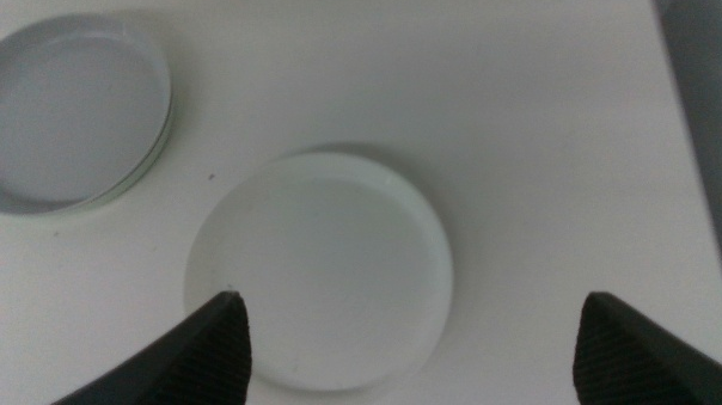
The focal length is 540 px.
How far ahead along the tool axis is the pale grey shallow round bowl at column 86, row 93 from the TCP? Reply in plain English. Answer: The fingertips would come level with the pale grey shallow round bowl at column 86, row 93 after a forward move of 36 cm.
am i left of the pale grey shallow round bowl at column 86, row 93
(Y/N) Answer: N.
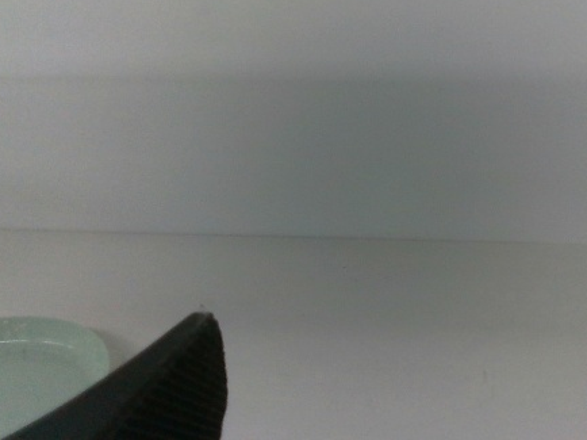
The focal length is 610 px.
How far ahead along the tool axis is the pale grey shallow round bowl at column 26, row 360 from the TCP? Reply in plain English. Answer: The fingertips would come level with the pale grey shallow round bowl after a forward move of 27 cm.
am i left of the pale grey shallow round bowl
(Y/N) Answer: N.
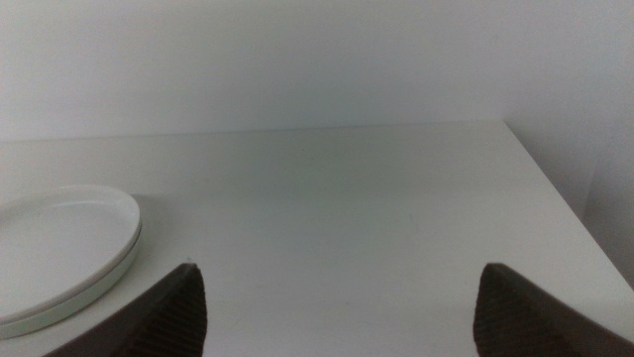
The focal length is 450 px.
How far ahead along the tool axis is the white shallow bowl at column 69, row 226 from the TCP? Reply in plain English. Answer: The fingertips would come level with the white shallow bowl after a forward move of 30 cm.
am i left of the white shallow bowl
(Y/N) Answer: N.
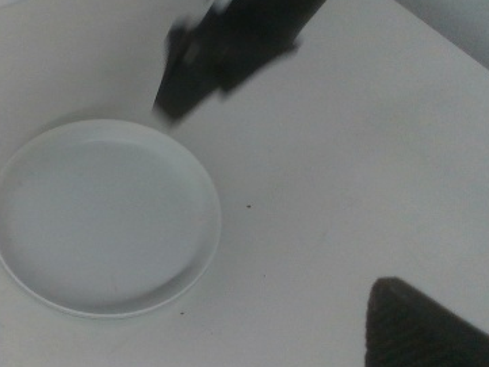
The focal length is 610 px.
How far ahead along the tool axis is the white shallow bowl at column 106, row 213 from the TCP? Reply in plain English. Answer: The fingertips would come level with the white shallow bowl after a forward move of 39 cm.
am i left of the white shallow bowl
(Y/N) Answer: N.
